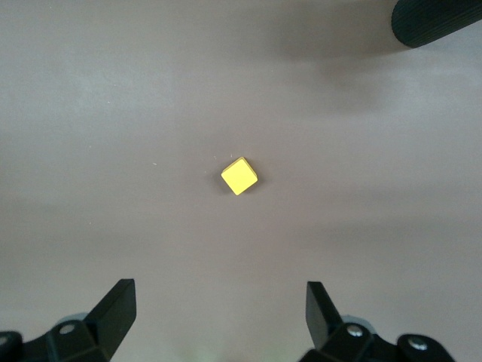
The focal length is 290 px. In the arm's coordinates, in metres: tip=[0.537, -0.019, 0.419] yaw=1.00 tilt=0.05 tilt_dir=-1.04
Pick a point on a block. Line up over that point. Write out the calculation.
Block: at (238, 175)
Spot straight below the gripper: (239, 182)
Gap right in the picture ≈ -0.002 m
Gap up in the picture ≈ 0.013 m
Picture right, in the arm's axes = (cos(yaw), sin(yaw)) = (cos(1.00), sin(1.00)) = (0.540, 0.841)
Picture up, in the arm's axes = (-sin(yaw), cos(yaw)) = (-0.841, 0.540)
Move = gap right · picture right + gap up · picture up = -0.002 · (0.540, 0.841) + 0.013 · (-0.841, 0.540) = (-0.012, 0.005) m
Goal = tip + move = (0.537, -0.019) + (-0.012, 0.005) = (0.525, -0.014) m
Length of the move = √((-0.012)² + 0.005²) = 0.013 m
Lined up to begin with (within 0.02 m)? 0.013 < 0.02, so yes
